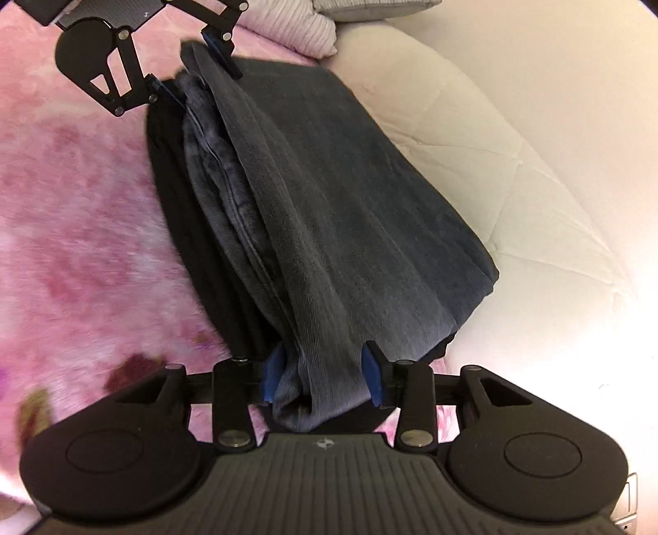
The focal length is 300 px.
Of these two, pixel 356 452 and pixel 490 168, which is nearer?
pixel 356 452

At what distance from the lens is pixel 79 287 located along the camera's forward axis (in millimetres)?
146

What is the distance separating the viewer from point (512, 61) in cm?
52.7

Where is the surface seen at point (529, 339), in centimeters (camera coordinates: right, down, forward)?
(26.3, 7.8, 32.1)

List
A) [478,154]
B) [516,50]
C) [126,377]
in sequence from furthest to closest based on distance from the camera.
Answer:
1. [516,50]
2. [478,154]
3. [126,377]

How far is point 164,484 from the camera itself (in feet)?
0.127

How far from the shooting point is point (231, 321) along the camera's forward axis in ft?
0.634

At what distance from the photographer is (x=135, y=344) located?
0.501ft

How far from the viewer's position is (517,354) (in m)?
0.327

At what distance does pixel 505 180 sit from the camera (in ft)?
1.220

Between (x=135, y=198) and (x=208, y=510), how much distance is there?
0.243 meters

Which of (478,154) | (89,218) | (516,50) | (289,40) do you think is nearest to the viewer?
(89,218)

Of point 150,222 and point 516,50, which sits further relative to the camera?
point 516,50

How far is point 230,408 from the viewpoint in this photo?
0.219 ft

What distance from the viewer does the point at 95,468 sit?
37 millimetres

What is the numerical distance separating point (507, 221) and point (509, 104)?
0.407 m

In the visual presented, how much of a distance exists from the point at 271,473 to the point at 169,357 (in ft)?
0.474

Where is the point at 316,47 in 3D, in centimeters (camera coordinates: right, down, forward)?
(-2.3, -69.2, 72.1)

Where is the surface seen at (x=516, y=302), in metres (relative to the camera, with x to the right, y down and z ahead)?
(0.245, 0.031, 0.332)

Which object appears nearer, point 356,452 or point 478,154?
point 356,452

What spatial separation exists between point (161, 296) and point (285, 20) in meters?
0.882

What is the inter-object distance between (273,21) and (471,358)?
3.103ft

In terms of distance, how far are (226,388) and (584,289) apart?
0.433 metres
